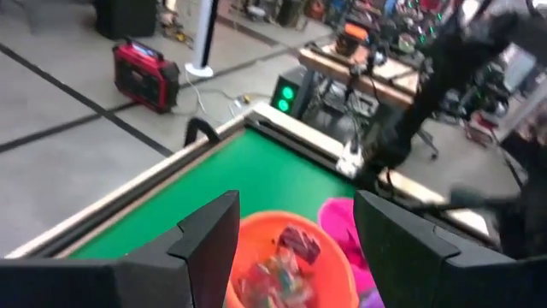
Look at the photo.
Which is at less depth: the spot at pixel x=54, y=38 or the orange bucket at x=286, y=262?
the orange bucket at x=286, y=262
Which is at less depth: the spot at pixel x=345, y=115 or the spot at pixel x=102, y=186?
the spot at pixel x=102, y=186
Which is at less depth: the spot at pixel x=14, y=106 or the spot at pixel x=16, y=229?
the spot at pixel x=16, y=229
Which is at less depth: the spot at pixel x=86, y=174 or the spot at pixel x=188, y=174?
the spot at pixel x=188, y=174
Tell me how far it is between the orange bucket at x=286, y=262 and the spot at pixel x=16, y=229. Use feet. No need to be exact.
5 feet
